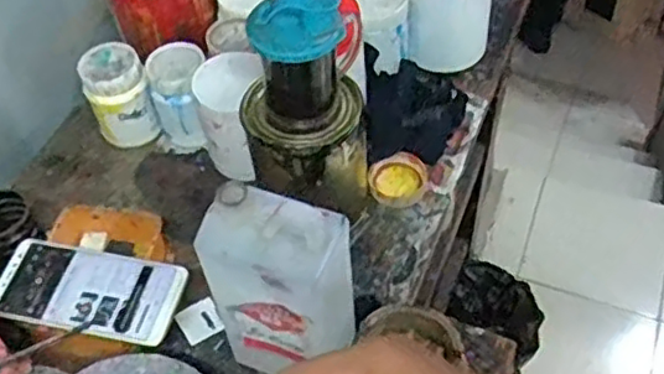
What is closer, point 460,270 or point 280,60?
point 280,60

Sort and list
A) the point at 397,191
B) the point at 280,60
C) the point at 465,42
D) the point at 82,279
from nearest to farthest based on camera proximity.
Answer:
the point at 280,60
the point at 82,279
the point at 397,191
the point at 465,42

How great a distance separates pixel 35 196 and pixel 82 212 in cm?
9.2

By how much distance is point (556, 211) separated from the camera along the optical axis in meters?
1.61

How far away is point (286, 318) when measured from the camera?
1.869 ft

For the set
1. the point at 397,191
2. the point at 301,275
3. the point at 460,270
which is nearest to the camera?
the point at 301,275

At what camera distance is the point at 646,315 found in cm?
150.6

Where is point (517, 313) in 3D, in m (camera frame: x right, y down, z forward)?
(0.348, 0.238, 1.393)

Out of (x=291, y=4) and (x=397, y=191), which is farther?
(x=397, y=191)

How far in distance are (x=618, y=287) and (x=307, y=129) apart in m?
1.09

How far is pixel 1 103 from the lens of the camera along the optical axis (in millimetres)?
911

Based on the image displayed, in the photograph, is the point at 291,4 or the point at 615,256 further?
the point at 615,256

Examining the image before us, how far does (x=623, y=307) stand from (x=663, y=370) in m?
0.15

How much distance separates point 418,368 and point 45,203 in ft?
1.86

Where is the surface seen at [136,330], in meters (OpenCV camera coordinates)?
(-0.161, 0.118, 0.634)

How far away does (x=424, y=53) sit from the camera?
33.63 inches

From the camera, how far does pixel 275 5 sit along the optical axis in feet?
1.94

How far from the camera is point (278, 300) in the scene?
1.777 ft

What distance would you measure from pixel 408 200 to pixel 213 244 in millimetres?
297

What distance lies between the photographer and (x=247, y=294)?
0.55m

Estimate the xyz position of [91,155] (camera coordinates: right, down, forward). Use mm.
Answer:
(-261, -34, 833)

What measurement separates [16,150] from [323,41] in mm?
534

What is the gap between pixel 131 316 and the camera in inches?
25.26
